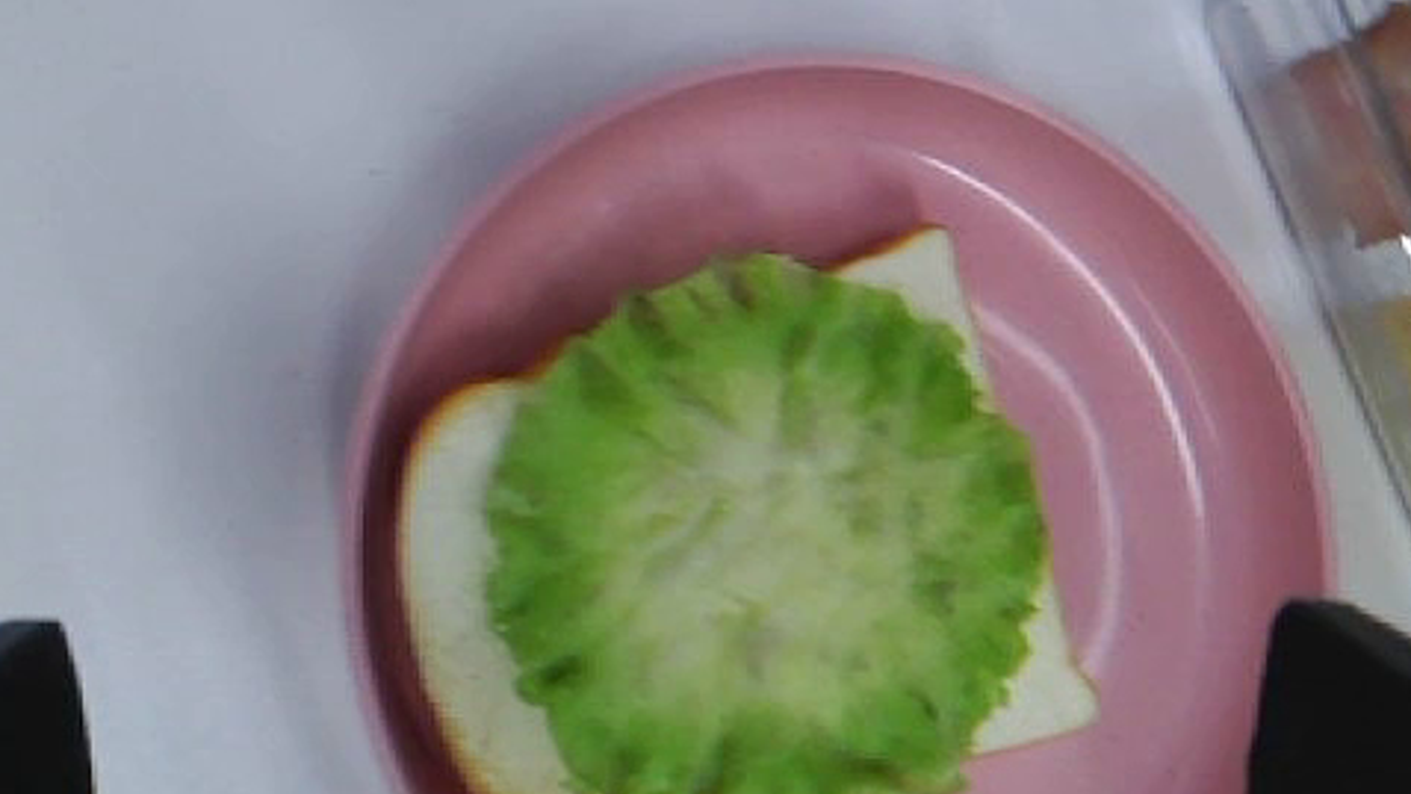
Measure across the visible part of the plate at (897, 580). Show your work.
Physical span ≈ 20.5 cm
Edges: (349, 580), (1326, 580)
Span in the image = 1326 - 349 = 977 px
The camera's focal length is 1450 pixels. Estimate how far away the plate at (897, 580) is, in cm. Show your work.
Distance from the camera = focal length * physical span / span in the image = 1450 * 20.5 / 977 = 30.4 cm
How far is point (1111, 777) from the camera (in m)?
0.326
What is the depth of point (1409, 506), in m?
0.351
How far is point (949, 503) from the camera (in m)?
0.299
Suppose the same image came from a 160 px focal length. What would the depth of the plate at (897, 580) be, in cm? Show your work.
Distance from the camera = focal length * physical span / span in the image = 160 * 20.5 / 977 = 3.4 cm
